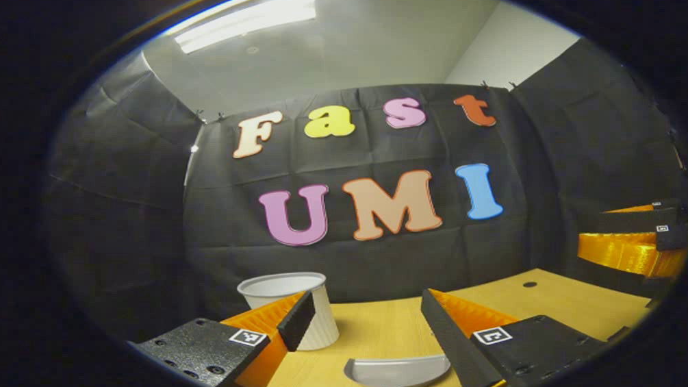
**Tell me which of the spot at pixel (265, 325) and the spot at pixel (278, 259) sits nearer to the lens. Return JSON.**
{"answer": "spot at pixel (265, 325)"}

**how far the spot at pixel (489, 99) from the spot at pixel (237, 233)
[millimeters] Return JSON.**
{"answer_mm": 1681}

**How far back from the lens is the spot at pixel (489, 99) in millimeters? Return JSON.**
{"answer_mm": 996}

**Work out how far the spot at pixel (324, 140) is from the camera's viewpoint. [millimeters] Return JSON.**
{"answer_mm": 1067}

